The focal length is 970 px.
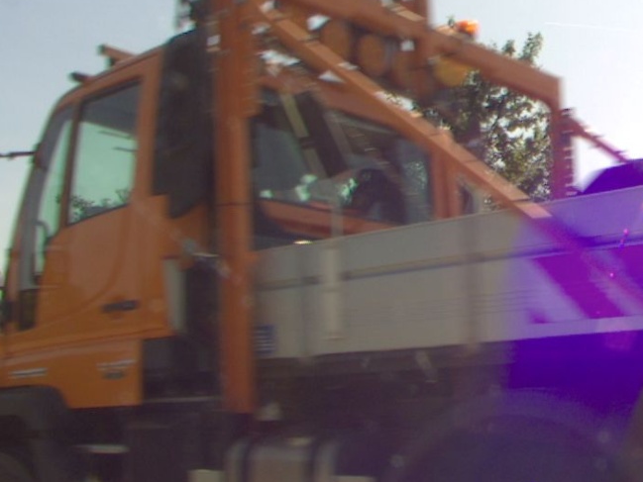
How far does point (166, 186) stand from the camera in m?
4.43

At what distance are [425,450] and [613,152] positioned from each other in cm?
265

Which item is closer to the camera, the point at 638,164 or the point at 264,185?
the point at 264,185

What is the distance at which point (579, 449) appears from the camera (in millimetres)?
3122

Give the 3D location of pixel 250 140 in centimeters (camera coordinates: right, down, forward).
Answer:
(-25, -36, 391)

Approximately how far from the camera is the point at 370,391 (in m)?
4.16

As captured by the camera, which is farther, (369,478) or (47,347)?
(47,347)

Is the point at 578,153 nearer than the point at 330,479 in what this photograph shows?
No

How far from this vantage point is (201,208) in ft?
14.4

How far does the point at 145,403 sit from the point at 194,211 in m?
0.82

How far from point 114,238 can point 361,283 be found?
1603 millimetres

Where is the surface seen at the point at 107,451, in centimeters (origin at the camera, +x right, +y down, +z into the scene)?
(-90, 89, 451)

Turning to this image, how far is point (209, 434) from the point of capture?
4141mm

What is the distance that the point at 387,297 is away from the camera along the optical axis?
3390mm

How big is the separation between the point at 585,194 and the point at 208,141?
7.08 feet

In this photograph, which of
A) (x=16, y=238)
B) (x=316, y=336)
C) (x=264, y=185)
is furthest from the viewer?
(x=16, y=238)

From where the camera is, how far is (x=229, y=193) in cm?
388

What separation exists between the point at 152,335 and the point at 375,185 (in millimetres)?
1448

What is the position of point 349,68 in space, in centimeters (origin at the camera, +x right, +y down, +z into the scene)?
(11, -57, 351)

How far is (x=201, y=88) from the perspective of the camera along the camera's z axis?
14.3 ft

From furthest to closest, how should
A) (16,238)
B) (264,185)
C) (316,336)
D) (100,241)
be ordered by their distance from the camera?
(16,238) > (100,241) > (264,185) > (316,336)

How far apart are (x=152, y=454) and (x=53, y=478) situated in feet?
1.91

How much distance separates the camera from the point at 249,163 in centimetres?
390
